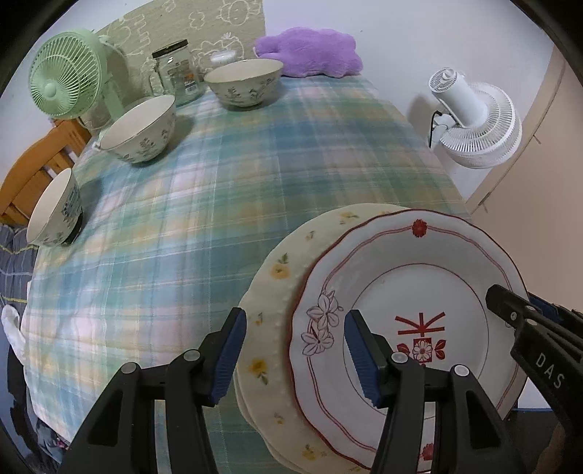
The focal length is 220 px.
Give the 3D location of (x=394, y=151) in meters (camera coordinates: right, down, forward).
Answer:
(0.133, -0.135, 0.252)

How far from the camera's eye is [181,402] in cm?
4.9

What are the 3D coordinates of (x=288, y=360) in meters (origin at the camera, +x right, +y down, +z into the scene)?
(-0.003, 0.061, 0.117)

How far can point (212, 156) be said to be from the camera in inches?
9.96

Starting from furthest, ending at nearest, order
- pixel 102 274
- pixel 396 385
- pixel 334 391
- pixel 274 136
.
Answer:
pixel 274 136 > pixel 102 274 > pixel 334 391 > pixel 396 385

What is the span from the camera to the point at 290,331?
0.12m

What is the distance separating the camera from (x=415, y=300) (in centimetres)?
13.1

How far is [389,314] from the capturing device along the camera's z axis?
130mm

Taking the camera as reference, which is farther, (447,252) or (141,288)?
(141,288)

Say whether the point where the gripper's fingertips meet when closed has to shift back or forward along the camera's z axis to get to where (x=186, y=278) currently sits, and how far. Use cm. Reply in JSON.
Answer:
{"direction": "forward", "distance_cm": 5.5}

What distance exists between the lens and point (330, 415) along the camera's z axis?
0.10m

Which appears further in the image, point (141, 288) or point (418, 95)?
point (418, 95)

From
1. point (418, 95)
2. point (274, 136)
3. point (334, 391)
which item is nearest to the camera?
point (334, 391)

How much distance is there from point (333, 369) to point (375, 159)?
0.24 m

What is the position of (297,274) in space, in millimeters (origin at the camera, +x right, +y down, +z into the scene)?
(3, 13, 142)

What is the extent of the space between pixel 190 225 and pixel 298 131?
0.19 meters

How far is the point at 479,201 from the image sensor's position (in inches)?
34.18

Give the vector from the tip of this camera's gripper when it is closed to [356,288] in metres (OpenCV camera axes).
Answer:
(0.038, -0.014, 0.002)

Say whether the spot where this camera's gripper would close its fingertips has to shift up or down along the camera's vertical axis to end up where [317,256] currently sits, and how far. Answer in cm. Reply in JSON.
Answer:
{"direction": "up", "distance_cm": 3.3}

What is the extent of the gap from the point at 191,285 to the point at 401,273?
169 mm

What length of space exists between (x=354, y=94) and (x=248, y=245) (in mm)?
349

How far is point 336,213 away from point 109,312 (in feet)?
0.80

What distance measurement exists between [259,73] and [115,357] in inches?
17.61

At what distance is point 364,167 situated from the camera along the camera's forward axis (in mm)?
238

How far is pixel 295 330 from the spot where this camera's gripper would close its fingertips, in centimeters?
1.2

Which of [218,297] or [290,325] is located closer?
[290,325]

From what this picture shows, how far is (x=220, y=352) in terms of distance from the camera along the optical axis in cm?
7.7
